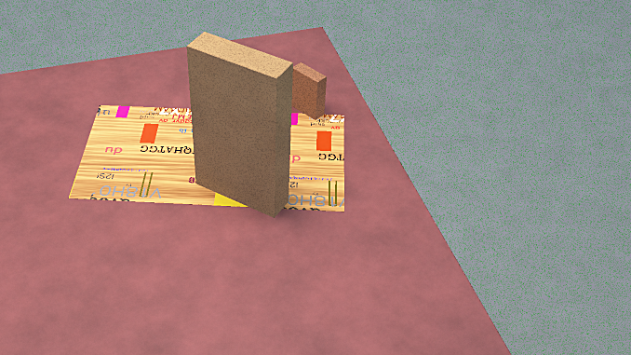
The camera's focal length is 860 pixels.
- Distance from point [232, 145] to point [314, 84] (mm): 213 mm
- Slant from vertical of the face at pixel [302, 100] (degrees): 0°
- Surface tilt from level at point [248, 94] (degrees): 90°
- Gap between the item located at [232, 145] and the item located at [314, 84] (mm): 172 mm
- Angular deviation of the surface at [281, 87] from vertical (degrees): 0°
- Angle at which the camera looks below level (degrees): 42°
